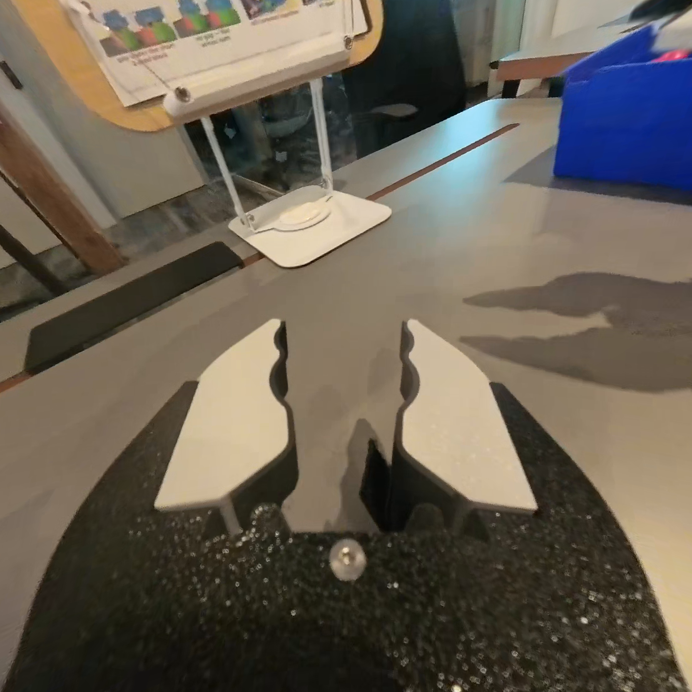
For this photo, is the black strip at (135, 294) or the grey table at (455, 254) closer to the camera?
the grey table
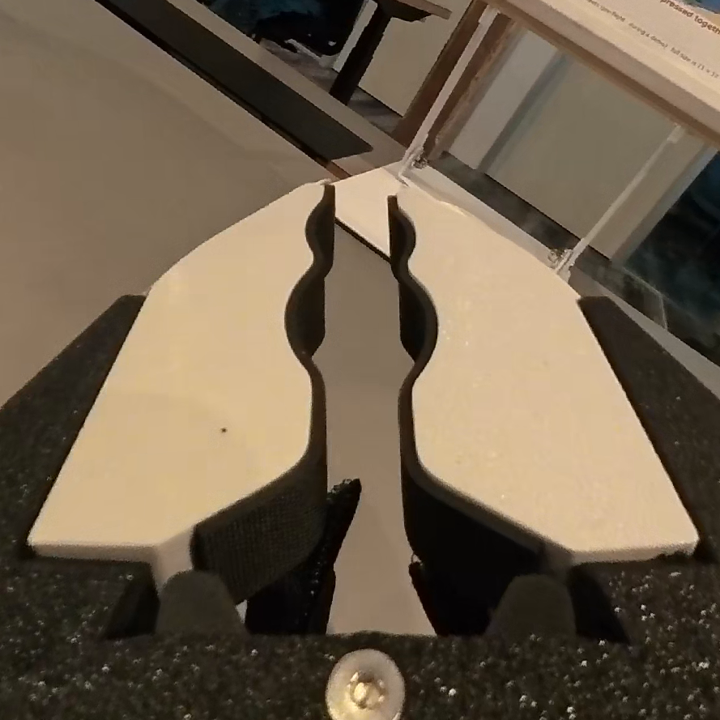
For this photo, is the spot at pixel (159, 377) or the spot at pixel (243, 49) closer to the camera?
the spot at pixel (159, 377)
